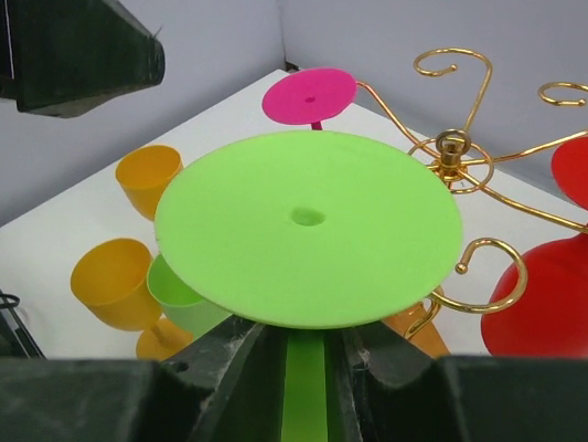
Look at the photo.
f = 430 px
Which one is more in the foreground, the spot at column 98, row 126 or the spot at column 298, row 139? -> the spot at column 298, row 139
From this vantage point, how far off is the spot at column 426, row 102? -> 82.9 centimeters
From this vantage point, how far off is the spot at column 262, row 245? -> 9.5 centimeters
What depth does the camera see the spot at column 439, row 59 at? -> 75.1 centimeters
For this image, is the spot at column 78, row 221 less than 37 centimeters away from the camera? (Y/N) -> N
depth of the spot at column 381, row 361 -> 7.3 centimeters
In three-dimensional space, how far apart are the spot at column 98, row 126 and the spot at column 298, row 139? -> 79.7 centimeters
